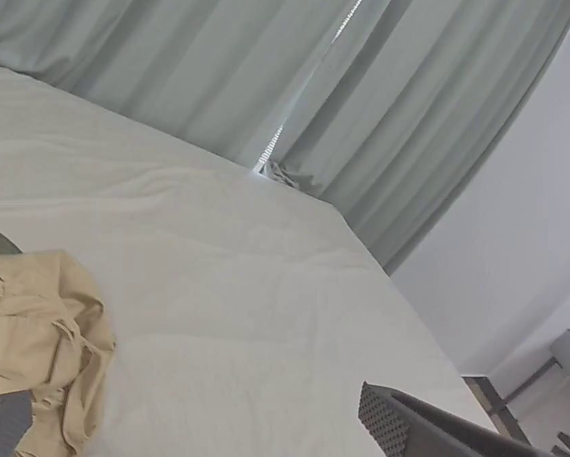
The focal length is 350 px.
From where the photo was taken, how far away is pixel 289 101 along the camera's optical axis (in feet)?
4.810

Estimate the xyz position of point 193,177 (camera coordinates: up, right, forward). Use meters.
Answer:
(0.164, -0.288, 1.099)

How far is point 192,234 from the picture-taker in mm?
813

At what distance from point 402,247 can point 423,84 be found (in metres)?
1.083

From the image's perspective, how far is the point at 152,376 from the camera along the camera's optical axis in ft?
1.476

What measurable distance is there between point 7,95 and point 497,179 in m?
2.514

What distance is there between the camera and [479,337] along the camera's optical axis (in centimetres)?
206.8

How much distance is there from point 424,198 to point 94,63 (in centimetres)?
192.5

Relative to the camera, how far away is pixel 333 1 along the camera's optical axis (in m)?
1.260

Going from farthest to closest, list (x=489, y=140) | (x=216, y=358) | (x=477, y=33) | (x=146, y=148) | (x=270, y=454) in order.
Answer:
(x=489, y=140), (x=477, y=33), (x=146, y=148), (x=216, y=358), (x=270, y=454)

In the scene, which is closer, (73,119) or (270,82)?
(73,119)

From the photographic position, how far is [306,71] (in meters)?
1.407

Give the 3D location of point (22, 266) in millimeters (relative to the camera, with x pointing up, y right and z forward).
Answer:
(-42, -268, 298)

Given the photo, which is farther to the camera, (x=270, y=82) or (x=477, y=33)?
(x=477, y=33)

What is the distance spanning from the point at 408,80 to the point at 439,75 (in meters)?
0.220

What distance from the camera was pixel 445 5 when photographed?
4.688 ft

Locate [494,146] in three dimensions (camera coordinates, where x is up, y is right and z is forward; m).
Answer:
(0.494, 1.339, 2.133)

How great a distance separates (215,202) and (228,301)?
418 mm

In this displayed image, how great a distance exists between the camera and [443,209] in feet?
7.536

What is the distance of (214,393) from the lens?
1.647ft

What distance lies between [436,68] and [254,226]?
1287mm

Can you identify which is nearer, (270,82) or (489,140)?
(270,82)

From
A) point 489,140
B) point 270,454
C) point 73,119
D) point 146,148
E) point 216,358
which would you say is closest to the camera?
point 270,454
